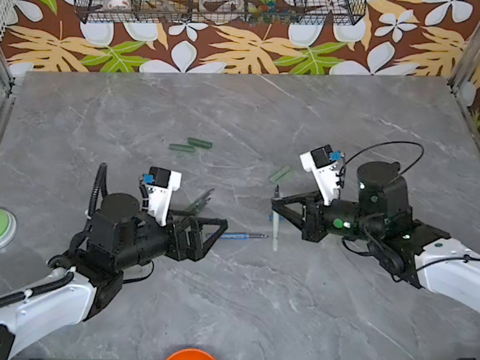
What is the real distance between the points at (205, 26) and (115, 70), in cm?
27.7
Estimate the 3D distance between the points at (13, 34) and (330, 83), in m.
0.804
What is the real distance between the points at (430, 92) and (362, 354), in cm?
69.6
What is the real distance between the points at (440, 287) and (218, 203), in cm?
49.3
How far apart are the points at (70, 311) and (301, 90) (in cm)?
81.2
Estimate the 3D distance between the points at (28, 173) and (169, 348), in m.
0.496
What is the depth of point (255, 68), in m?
1.248
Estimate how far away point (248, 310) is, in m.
0.868
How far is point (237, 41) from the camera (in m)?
1.170
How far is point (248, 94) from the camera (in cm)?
121.2
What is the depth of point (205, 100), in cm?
119.5
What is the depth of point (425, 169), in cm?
106.4
